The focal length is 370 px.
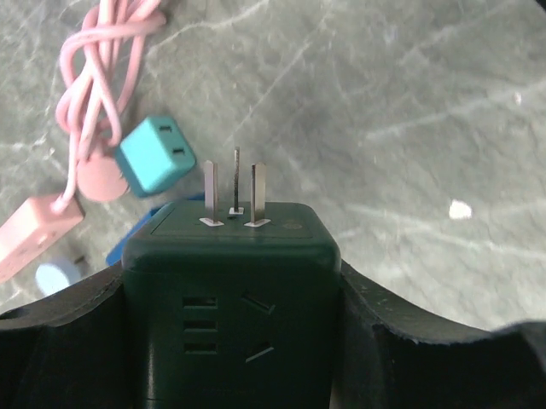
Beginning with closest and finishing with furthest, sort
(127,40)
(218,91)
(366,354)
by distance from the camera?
(366,354), (218,91), (127,40)

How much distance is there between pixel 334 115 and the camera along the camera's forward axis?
0.666 feet

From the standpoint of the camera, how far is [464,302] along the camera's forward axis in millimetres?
192

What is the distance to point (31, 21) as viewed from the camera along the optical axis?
307 millimetres

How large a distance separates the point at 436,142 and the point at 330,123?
55 millimetres

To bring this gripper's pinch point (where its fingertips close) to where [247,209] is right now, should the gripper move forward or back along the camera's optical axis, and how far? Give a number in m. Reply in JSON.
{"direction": "back", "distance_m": 0.021}

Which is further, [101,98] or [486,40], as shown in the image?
[101,98]

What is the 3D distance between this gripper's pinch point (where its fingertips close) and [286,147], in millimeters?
91

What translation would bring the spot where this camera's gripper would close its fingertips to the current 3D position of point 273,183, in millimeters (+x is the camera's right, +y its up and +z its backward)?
(13, 31, -81)

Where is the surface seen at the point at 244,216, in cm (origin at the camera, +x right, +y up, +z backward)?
(-0.9, -0.4, -11.8)

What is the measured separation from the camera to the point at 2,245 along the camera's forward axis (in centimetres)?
32.4

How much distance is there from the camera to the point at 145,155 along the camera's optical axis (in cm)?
24.0

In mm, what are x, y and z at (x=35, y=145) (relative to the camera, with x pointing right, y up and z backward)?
(-228, 57, -341)

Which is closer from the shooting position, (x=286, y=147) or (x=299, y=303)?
(x=299, y=303)

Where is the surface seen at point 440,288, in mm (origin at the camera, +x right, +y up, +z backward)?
(88, -44, -196)

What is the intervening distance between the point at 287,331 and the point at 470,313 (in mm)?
139

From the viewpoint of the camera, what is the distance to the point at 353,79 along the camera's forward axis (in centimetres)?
19.5

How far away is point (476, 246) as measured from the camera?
0.184m

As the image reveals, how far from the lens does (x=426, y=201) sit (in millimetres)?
191

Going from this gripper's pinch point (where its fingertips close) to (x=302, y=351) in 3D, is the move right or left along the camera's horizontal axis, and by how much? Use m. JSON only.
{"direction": "right", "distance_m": 0.021}

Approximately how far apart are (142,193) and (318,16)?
0.157m

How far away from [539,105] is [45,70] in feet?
1.166

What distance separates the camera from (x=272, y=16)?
8.17 inches

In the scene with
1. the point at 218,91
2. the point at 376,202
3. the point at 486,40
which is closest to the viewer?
the point at 486,40

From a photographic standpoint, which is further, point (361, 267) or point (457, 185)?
point (361, 267)

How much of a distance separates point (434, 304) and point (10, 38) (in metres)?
0.407

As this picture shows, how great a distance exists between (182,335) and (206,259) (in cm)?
2.2
